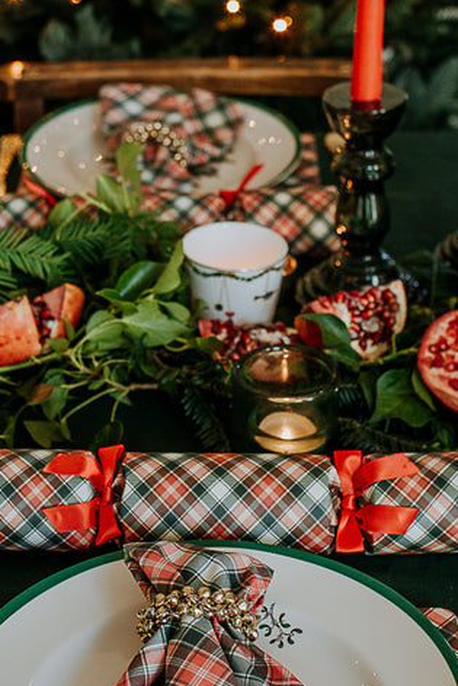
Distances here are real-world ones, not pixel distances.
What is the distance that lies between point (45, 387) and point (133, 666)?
28cm

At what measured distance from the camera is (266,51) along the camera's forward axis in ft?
6.85

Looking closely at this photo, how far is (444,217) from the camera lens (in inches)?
46.5

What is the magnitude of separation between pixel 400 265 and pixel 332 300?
163 millimetres

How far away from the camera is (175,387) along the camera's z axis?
91cm

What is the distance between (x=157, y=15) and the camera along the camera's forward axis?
6.56ft

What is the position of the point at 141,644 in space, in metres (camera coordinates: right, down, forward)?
(-0.05, 0.16, 0.67)

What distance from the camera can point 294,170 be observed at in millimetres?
1232

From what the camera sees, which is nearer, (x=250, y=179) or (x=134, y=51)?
(x=250, y=179)

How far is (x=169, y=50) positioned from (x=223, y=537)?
1.43 m

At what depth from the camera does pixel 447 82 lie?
6.93 ft

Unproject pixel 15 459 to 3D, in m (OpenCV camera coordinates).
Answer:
(-0.13, 0.07, 0.77)

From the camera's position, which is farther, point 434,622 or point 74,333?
point 74,333

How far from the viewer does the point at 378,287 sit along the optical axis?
0.93 m

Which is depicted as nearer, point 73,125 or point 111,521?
point 111,521

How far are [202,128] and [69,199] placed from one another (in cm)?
29

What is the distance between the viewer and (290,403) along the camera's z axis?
0.80 meters

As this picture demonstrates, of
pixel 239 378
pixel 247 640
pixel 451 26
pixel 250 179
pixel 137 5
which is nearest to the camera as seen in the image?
pixel 247 640

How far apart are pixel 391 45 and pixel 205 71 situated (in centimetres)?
74

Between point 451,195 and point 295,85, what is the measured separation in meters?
0.32

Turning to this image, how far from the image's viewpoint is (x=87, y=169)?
4.08 feet

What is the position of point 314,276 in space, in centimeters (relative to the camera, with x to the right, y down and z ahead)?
(7, -5, 98)

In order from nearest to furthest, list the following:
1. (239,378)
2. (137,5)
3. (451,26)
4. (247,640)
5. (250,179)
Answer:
(247,640), (239,378), (250,179), (137,5), (451,26)
